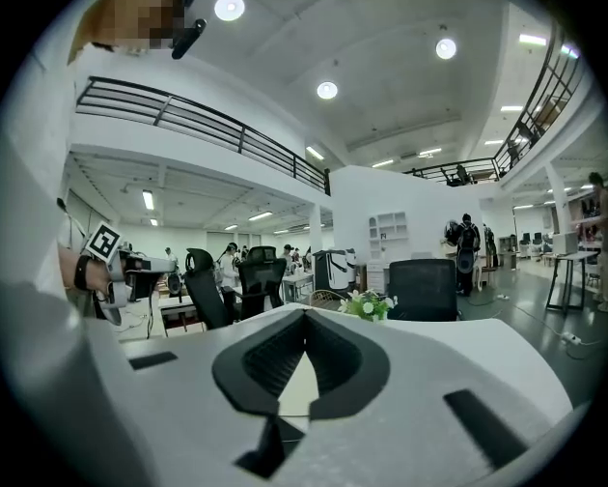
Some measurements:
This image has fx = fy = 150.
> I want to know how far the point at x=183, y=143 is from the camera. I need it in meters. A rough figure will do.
1.46 meters
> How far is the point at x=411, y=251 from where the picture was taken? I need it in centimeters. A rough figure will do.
292 centimeters
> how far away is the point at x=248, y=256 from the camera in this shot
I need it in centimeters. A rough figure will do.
134 centimeters
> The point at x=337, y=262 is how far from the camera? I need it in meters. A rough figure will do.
3.07 meters
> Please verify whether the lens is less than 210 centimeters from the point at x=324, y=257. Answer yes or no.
no
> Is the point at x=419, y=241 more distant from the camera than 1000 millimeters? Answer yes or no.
yes
